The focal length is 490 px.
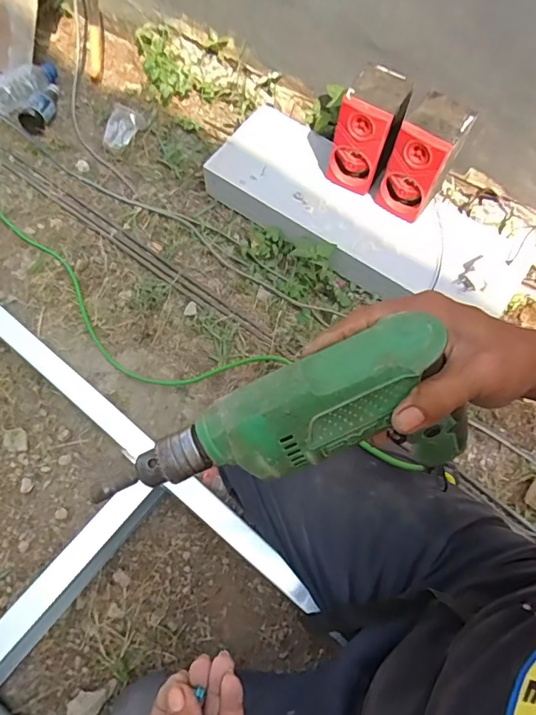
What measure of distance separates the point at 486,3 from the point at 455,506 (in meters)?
0.670

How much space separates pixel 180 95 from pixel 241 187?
1.096ft

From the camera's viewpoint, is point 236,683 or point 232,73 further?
point 232,73

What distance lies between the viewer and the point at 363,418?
0.309 metres

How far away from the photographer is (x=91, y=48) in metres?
1.118

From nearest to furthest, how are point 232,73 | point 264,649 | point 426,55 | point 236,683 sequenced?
point 236,683
point 264,649
point 426,55
point 232,73

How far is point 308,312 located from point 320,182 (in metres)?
0.243

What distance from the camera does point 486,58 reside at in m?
0.770

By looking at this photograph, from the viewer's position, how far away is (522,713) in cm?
25.1

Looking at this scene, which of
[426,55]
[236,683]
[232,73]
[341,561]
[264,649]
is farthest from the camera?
[232,73]

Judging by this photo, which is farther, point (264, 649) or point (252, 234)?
point (252, 234)

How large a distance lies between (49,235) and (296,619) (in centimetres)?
80.9

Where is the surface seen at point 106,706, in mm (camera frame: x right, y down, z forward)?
(-222, 481, 656)

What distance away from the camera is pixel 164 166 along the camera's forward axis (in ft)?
3.378

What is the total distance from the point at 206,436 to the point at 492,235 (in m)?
0.773

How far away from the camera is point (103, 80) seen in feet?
3.733

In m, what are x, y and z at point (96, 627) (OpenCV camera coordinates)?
(-0.249, 0.393, 0.696)

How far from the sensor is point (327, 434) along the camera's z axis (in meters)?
0.311

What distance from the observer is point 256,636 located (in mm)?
705

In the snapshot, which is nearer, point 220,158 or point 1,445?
point 1,445

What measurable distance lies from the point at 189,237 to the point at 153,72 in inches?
15.82

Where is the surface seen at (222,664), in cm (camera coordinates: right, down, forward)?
(-3.4, 22.9, 35.6)

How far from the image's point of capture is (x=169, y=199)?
994 millimetres
